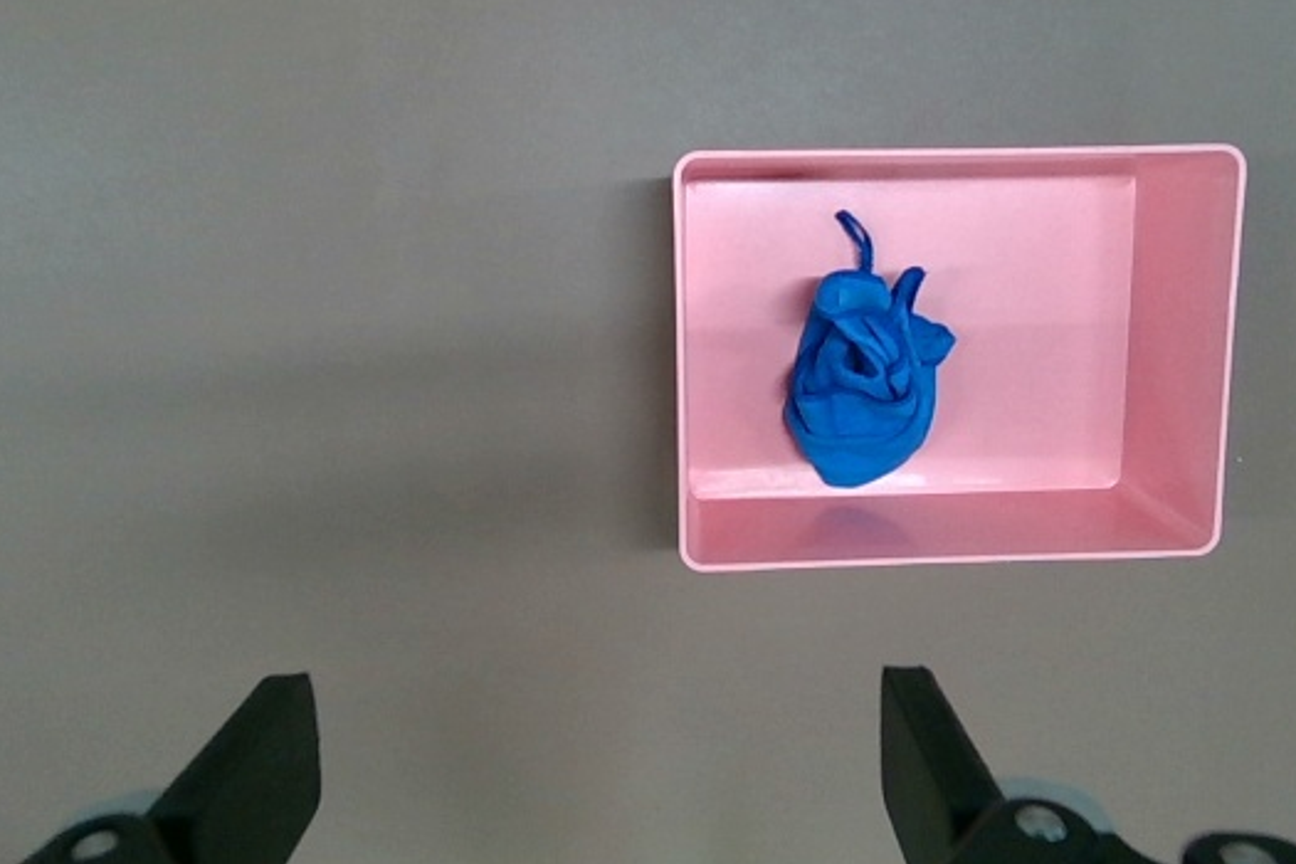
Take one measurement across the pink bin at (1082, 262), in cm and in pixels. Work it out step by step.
Physical size: about 33.5 cm
Edges: (676, 361), (1229, 355)
Apparent size = sqrt((1229 - 676)^2 + (361 - 355)^2) = 553 px
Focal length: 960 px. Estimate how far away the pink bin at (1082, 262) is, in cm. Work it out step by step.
Distance from the camera = focal length * physical size / apparent size = 960 * 33.5 / 553 = 58.2 cm
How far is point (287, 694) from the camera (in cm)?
14.2
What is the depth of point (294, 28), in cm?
60.0
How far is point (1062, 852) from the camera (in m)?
0.099
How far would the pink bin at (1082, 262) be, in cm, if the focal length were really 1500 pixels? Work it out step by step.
Distance from the camera = focal length * physical size / apparent size = 1500 * 33.5 / 553 = 90.9 cm
